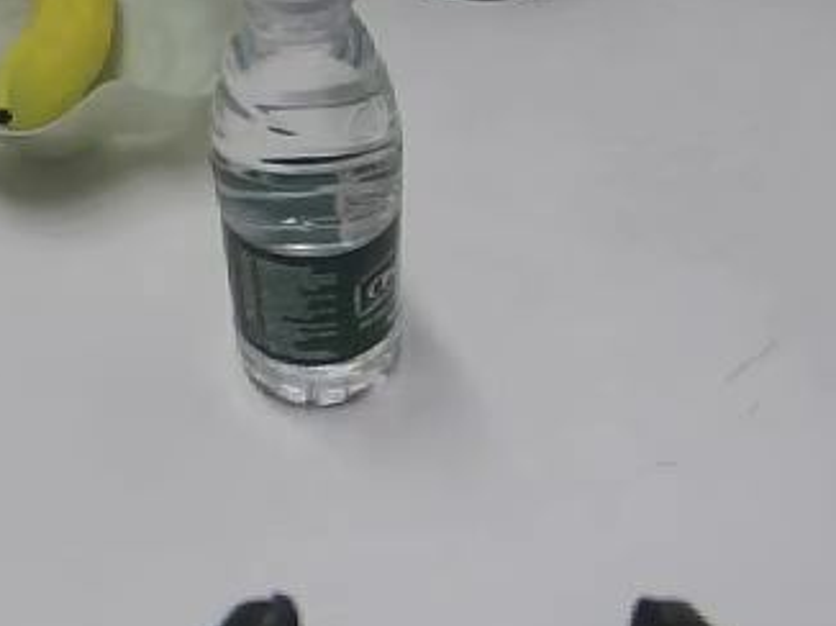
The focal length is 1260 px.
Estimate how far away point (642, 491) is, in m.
0.425
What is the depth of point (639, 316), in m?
0.476
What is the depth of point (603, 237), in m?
0.504
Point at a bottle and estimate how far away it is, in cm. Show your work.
Pixel: (309, 134)
Opposite edges: (214, 152), (401, 152)
Apparent size = 401 - 214 = 187 px
Real size ≈ 5.5 cm
Distance from the camera = focal length * real size / apparent size = 1260 * 5.5 / 187 = 37.1 cm
